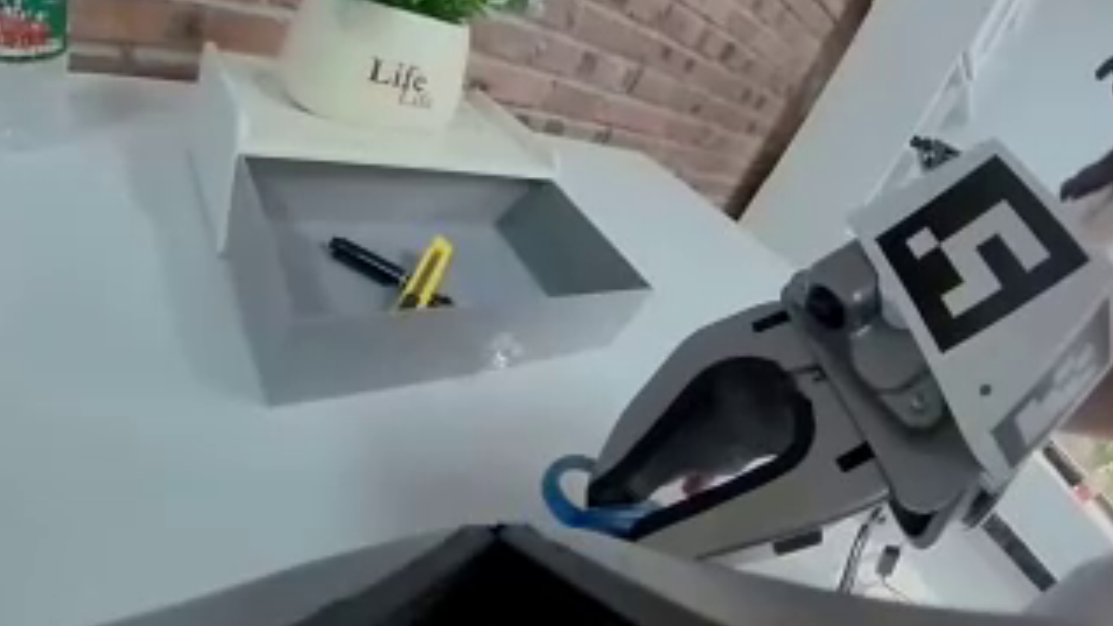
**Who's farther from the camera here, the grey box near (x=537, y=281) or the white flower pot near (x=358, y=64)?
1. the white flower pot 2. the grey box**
2

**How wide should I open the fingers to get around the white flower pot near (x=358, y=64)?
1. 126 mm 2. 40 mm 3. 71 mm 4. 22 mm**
3

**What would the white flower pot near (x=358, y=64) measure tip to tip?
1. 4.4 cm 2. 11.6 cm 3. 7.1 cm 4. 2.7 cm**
2

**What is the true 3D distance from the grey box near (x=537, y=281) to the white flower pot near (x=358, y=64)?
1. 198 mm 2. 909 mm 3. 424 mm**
1

